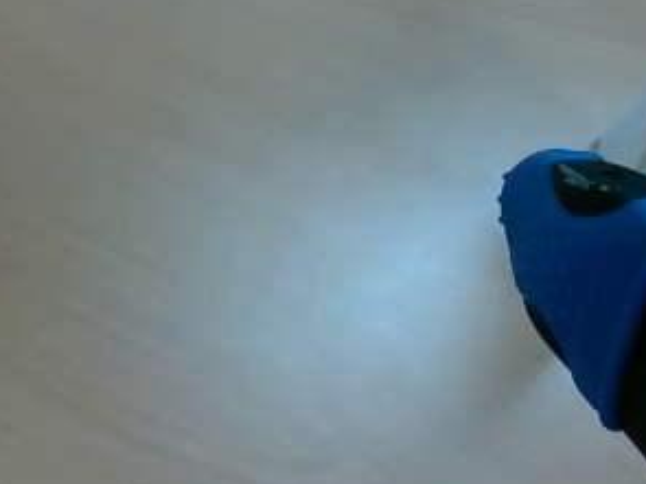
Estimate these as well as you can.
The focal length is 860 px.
> Distance of the spot at x=629, y=458 from the lens? Reply in plain English.
Looks like 32.5 cm.
> So how far is the spot at x=51, y=349 from the spot at x=329, y=174? Reply in plain English.
Estimated: 12.6 cm.
> how far is it the spot at x=244, y=384 to the spot at x=360, y=165
Reply in plain English.
The distance is about 10.0 cm.
> Say whether the spot at x=244, y=384 is located less than 20 cm from the camera that shot this.
No.
